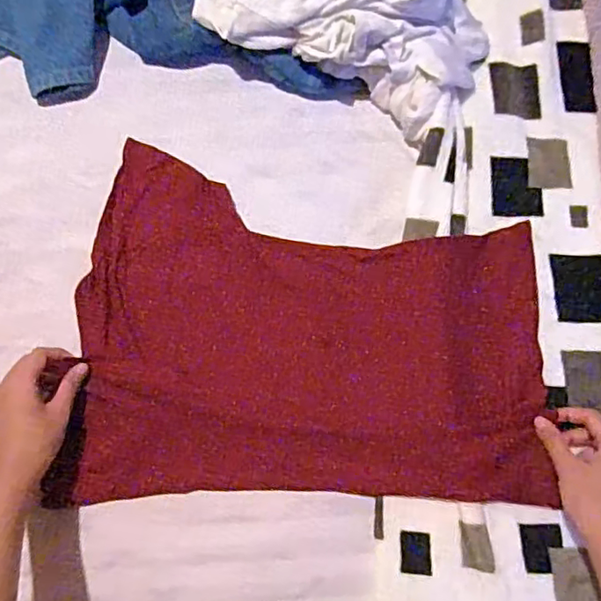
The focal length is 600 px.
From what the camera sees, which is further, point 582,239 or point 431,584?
point 582,239

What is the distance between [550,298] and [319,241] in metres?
0.222

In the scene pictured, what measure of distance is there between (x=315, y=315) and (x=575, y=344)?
0.240m

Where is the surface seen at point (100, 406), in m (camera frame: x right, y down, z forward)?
(-0.182, 0.097, 0.538)

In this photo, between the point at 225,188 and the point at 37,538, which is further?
the point at 225,188

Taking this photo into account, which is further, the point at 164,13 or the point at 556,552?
the point at 164,13

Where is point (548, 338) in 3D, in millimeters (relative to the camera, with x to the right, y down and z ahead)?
(228, 36, 562)

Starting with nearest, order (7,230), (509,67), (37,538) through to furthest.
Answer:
(37,538) → (7,230) → (509,67)

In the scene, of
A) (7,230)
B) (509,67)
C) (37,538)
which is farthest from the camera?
(509,67)

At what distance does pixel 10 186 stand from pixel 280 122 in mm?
274

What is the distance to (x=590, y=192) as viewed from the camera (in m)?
0.595

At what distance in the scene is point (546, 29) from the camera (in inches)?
24.82

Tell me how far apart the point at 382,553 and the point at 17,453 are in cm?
31.2

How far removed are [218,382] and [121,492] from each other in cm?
12.9

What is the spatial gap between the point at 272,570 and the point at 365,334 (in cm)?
22.4

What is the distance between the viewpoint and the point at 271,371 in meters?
0.563

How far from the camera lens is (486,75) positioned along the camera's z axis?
2.023ft

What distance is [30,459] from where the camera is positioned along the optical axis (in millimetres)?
457

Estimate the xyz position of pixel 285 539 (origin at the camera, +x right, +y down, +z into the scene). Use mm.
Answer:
(-13, 209, 517)

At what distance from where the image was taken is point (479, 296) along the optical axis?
1.862 ft

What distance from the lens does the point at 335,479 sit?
535mm

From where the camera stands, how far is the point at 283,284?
57.7 centimetres

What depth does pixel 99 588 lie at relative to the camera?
500mm
